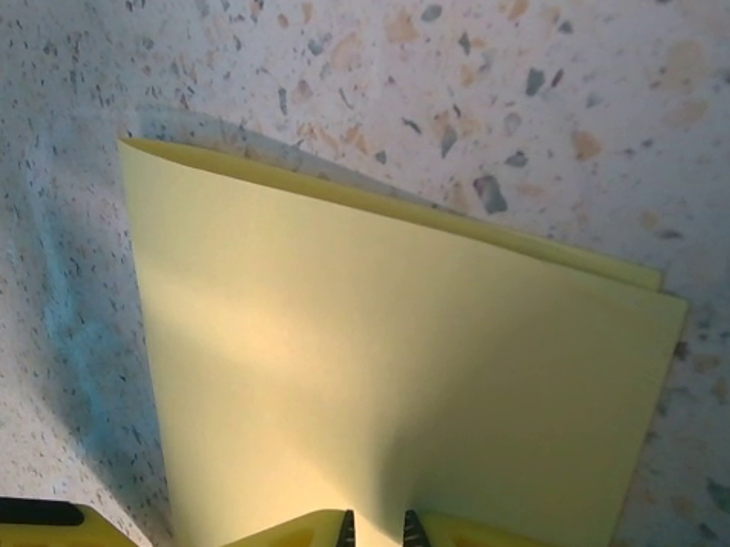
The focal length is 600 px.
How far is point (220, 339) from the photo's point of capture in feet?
0.36

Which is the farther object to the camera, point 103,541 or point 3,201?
point 3,201

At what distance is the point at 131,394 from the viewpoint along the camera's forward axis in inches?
5.91

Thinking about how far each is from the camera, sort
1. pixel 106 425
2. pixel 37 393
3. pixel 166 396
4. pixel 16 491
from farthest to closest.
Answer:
1. pixel 16 491
2. pixel 37 393
3. pixel 106 425
4. pixel 166 396

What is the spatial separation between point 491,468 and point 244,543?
3.3 cm

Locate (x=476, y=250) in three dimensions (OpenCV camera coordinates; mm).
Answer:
(13, -3, 70)

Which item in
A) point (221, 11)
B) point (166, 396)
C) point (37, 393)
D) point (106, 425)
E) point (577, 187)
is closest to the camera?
point (577, 187)

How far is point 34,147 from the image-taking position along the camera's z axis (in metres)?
0.15

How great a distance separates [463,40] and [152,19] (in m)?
0.06

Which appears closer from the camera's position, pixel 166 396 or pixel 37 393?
pixel 166 396

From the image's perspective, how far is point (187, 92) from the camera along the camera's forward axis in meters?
0.10

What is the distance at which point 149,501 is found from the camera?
161mm

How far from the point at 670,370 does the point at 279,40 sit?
65mm

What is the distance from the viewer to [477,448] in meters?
0.08

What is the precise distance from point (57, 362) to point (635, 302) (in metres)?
0.17

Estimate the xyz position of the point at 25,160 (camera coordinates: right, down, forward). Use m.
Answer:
(-0.088, -0.029, 0.157)

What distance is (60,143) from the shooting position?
14.1 centimetres

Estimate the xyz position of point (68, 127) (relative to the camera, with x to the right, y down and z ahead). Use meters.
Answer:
(-0.066, -0.032, 0.136)

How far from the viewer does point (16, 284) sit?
0.19 meters

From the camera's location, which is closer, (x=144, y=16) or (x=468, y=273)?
(x=468, y=273)

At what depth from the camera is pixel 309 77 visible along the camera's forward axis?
83 mm

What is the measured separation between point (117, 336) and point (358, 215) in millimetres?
93

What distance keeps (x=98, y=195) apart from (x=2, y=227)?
0.231ft
